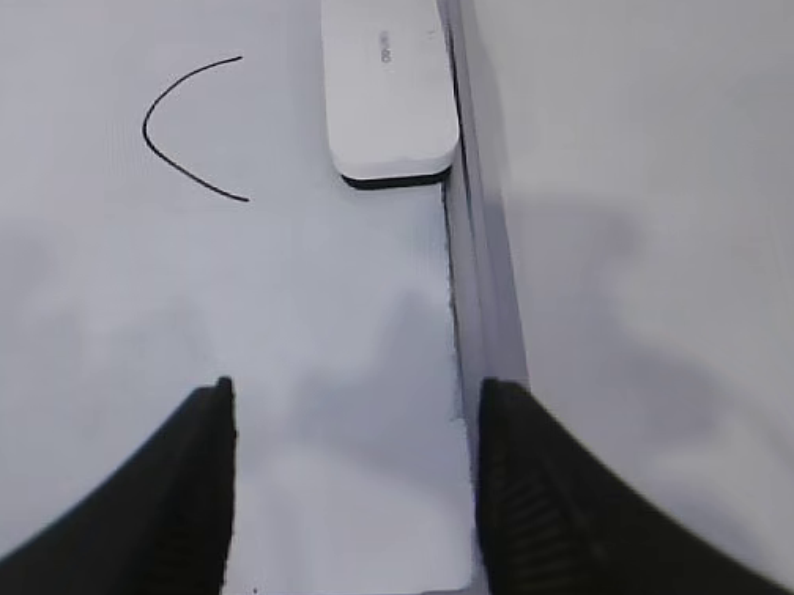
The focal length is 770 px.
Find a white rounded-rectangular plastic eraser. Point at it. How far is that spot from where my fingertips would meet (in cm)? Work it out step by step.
Where the fingertips would meet: pixel (352, 434), depth ≈ 12.1 cm
White rounded-rectangular plastic eraser: pixel (389, 87), depth ≈ 37.2 cm
Forward = object depth - fingertip depth = 37.2 - 12.1 = 25.1 cm
Right of the fingertips ≈ 1.6 cm
Down from the fingertips ≈ -11.5 cm
Total distance = sqrt(forward^2 + right^2 + down^2) = sqrt(25.1^2 + 1.6^2 + (-11.5)^2) = 27.7 cm
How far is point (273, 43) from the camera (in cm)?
44.1
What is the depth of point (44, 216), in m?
0.379
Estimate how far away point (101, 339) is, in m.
0.341
